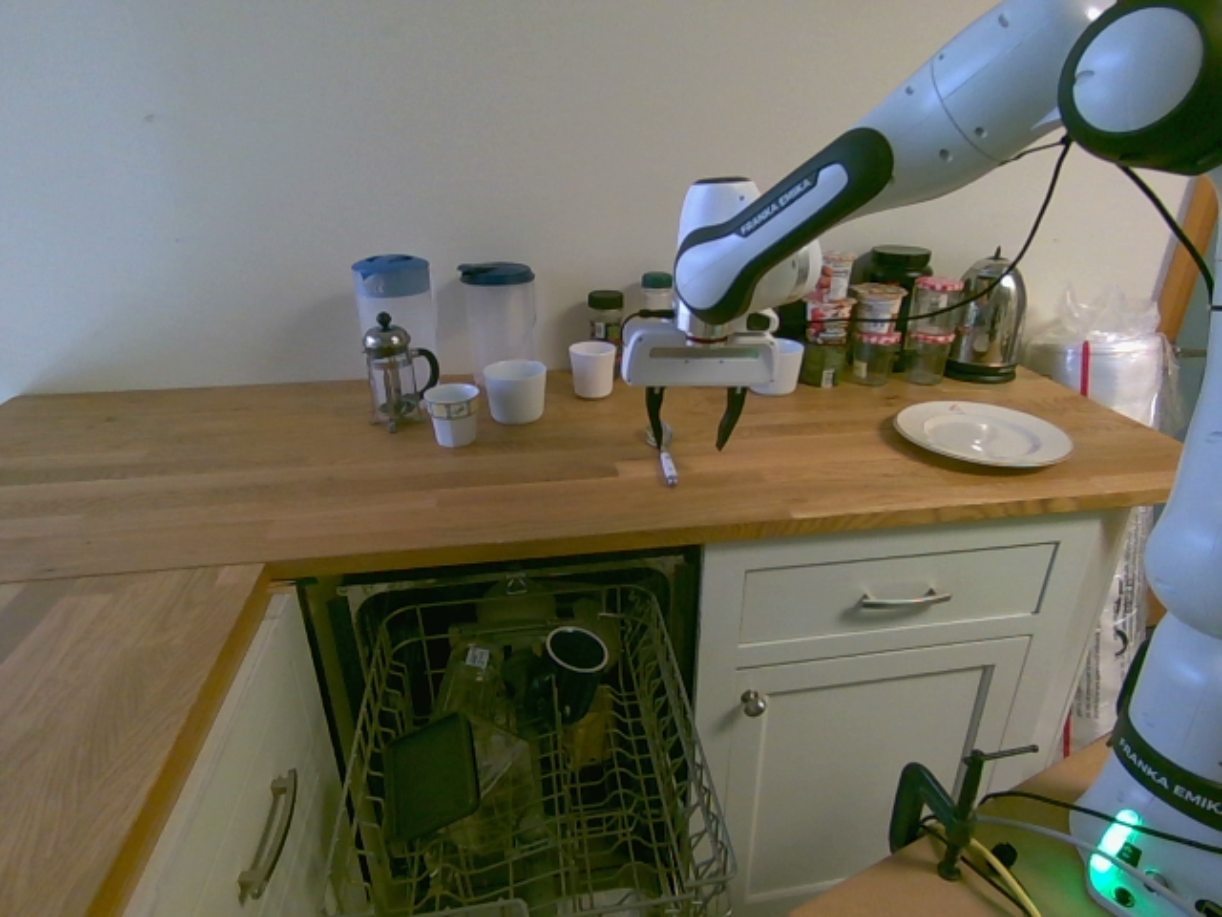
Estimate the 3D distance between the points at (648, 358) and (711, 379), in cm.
8.8
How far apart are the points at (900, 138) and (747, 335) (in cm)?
33.3
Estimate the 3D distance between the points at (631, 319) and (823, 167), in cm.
33.3
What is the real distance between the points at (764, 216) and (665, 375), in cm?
29.1
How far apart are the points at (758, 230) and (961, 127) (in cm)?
18.6
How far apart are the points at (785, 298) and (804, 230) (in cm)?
14.1
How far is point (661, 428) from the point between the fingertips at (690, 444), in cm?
5.4
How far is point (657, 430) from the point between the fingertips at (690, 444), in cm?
5.6
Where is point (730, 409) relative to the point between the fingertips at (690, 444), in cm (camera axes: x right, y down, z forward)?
5.0, -4.5, -3.3
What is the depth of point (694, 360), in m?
0.964
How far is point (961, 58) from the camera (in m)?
0.598
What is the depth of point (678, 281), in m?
0.794
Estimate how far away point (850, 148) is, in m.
0.652
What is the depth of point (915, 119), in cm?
63.3
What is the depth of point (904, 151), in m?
0.642
